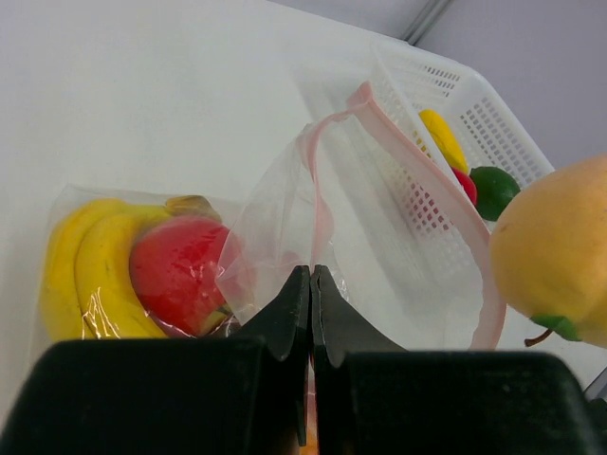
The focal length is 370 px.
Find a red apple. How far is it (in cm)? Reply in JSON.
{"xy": [175, 255], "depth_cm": 22.4}
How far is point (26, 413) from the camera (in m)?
0.030
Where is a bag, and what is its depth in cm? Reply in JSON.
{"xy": [353, 201], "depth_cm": 44.0}
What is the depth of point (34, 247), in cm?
25.4
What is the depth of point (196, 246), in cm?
23.0
